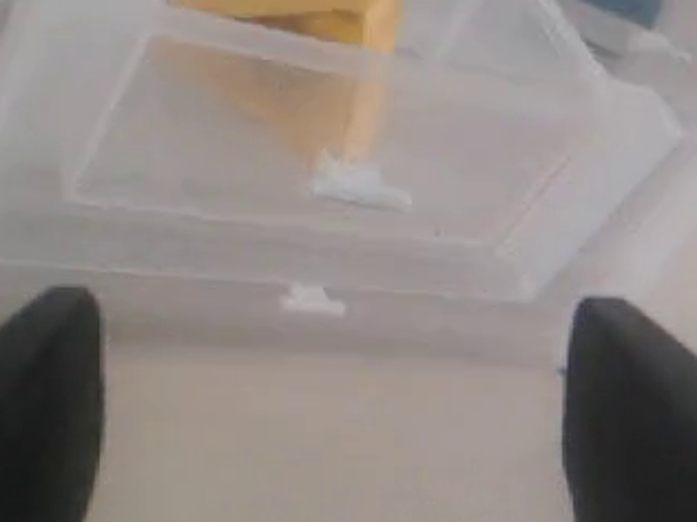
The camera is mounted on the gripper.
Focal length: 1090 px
Estimate how far from the lens the spot at pixel 251,401 is.
[a] 22.5 centimetres
[b] 43.1 centimetres
b
Estimate how far from the lens the spot at pixel 317,419 is.
[a] 208.7 centimetres
[b] 20.2 centimetres
[c] 44.0 centimetres
[d] 95.8 centimetres
c
Estimate how far from the lens the spot at pixel 9,335 is.
[a] 10.3 centimetres
[b] 18.3 centimetres
[c] 32.3 centimetres
[d] 5.8 centimetres
a
Estimate how far from the lens the spot at pixel 461,91 is.
[a] 5.7 centimetres
[b] 2.6 centimetres
[c] 12.2 centimetres
[d] 26.4 centimetres
d
Estimate how far from the lens the spot at pixel 246,476 is.
[a] 23.2 centimetres
[b] 40.3 centimetres
[c] 7.7 centimetres
[d] 13.3 centimetres
b
Estimate how far from the lens the spot at pixel 54,421 is.
[a] 5.0 centimetres
[b] 2.5 centimetres
[c] 10.1 centimetres
[d] 1.2 centimetres
c
Would the spot at pixel 293,397 be more than 80 centimetres from the camera in this shot?
[a] Yes
[b] No
b
